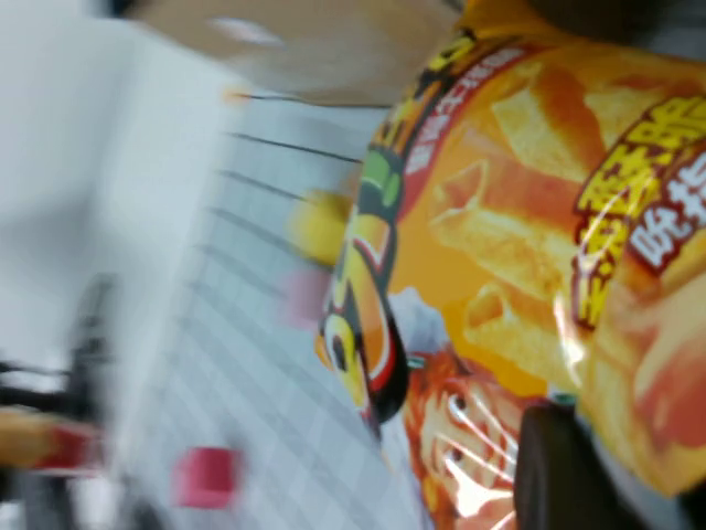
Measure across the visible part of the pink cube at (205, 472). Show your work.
Actual size ≈ 4.3 cm
Endpoints: (201, 508), (209, 448)
Size in the image = √((209 - 201)² + (508 - 448)²) = 61 px
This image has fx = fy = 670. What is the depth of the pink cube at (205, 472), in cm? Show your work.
Distance from the camera = focal length · actual size / size in the image = 670 · 4.3 / 61 = 47.2 cm
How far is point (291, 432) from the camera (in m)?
0.452
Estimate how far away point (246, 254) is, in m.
0.576
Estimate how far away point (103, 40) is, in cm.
107.6
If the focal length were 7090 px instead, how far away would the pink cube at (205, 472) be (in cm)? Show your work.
Distance from the camera = focal length · actual size / size in the image = 7090 · 4.3 / 61 = 499.8 cm
